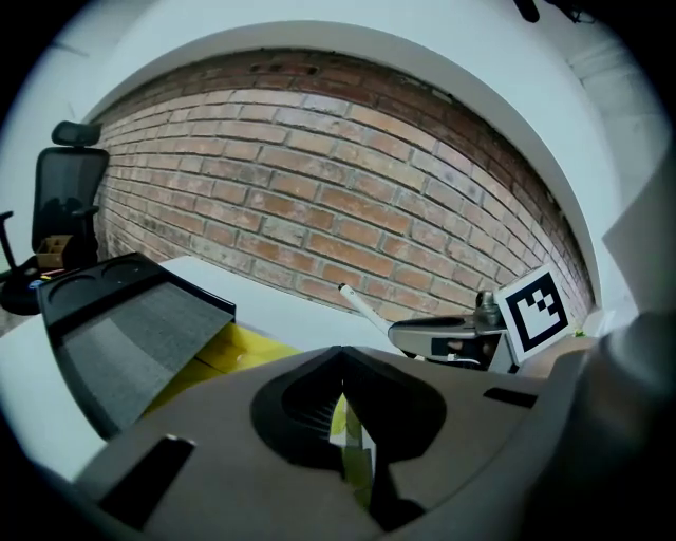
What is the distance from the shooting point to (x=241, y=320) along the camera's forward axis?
0.882 feet

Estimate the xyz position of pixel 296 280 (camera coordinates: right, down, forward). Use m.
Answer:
(-0.115, 0.029, 0.419)

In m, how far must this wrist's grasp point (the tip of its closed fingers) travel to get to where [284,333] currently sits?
0.221

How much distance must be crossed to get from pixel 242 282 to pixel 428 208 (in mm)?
525

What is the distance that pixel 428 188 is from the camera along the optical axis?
350 mm

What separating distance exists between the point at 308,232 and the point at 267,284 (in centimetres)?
18.7

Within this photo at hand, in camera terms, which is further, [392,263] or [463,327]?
[392,263]

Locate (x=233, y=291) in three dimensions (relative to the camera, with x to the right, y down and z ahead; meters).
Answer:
(-0.253, 0.052, 0.343)

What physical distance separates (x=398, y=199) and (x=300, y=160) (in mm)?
259

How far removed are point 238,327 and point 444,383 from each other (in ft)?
0.786

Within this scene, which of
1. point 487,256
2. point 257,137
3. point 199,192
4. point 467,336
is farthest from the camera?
point 487,256

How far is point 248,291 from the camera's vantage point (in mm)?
368

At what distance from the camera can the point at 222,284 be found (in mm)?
344

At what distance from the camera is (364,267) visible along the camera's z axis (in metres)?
0.408

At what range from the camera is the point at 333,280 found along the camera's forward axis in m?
0.418

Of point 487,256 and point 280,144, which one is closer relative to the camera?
point 280,144

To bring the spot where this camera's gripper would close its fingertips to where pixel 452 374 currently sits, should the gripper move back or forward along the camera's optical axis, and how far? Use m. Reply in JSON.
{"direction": "back", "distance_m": 0.049}

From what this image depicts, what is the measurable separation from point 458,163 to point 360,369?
0.529 meters

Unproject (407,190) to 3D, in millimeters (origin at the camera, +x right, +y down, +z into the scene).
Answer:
(169, -196, 354)

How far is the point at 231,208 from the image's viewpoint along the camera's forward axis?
1.208 feet

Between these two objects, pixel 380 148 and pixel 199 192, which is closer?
pixel 380 148

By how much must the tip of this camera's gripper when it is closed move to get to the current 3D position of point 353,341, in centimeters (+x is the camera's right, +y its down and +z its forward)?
(2.3, 10.5, 22.2)

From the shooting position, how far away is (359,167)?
0.342 metres

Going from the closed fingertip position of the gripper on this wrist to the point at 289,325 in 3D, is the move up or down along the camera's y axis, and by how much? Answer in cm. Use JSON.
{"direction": "down", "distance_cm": 6.4}

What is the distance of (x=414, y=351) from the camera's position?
16.2cm

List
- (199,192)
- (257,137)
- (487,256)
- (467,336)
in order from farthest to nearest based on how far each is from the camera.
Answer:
(487,256) > (199,192) > (257,137) > (467,336)

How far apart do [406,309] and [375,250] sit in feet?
0.647
